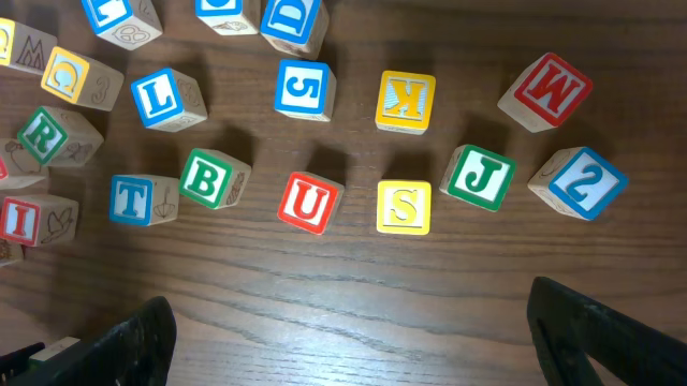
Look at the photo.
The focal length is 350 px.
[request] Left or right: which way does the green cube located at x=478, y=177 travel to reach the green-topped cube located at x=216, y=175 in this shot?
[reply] left
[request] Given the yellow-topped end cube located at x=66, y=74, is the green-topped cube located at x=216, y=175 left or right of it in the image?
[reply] right
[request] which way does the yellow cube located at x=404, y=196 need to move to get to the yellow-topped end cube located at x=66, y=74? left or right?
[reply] left
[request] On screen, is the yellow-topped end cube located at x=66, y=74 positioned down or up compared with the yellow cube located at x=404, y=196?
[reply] up
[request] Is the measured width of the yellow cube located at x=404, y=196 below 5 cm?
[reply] yes
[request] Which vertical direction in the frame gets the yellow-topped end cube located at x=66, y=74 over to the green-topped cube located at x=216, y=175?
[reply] down
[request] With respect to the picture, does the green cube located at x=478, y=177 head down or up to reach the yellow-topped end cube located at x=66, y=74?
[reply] up
